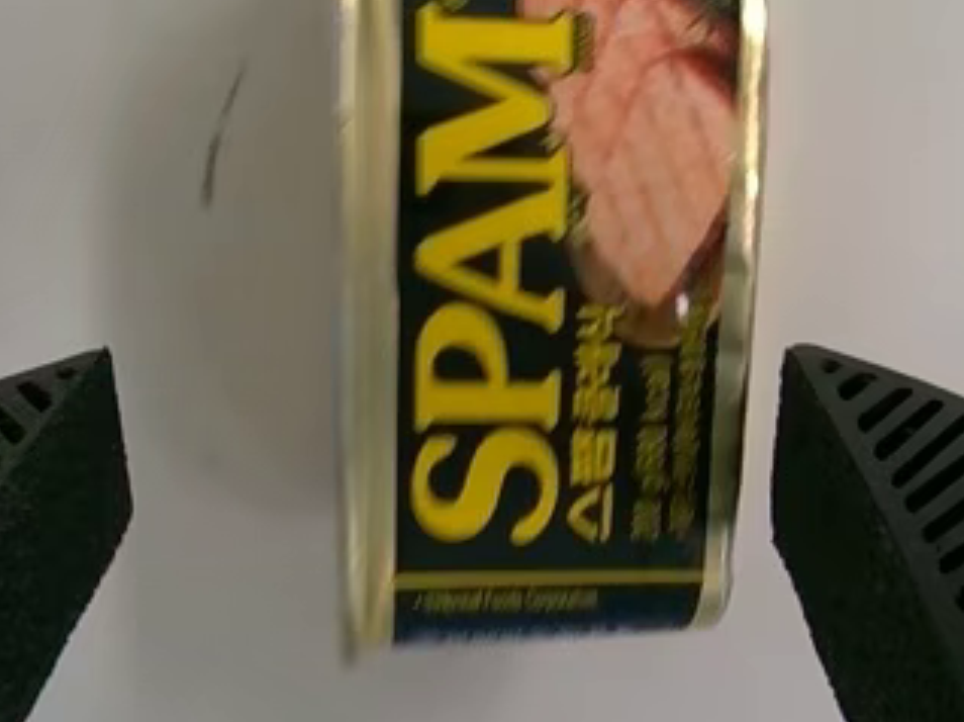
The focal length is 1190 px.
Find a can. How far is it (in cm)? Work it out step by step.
Location: (556, 68)
Edges: (344, 265), (753, 265)
Apparent size = 753 - 344 = 409 px
True size ~ 4.7 cm
Depth = focal length * true size / apparent size = 1190 * 4.7 / 409 = 13.7 cm
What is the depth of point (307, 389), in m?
0.195
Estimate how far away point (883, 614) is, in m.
0.102
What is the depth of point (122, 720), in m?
0.204
